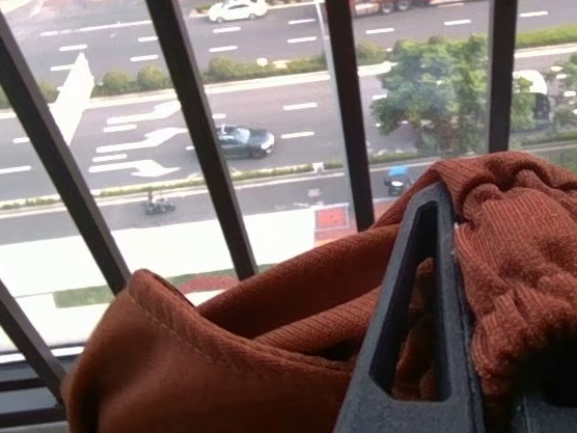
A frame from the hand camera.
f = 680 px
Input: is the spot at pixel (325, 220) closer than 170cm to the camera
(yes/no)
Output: yes
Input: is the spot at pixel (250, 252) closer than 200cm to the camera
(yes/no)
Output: yes
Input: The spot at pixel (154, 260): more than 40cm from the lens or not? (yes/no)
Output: yes
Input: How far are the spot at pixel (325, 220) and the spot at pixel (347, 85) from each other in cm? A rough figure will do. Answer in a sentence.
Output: I get 19cm.
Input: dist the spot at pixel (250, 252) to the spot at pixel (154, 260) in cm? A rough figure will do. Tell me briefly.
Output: Somewhere around 12cm.
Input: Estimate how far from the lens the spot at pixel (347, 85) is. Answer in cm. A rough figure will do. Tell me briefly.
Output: 69cm from the camera.
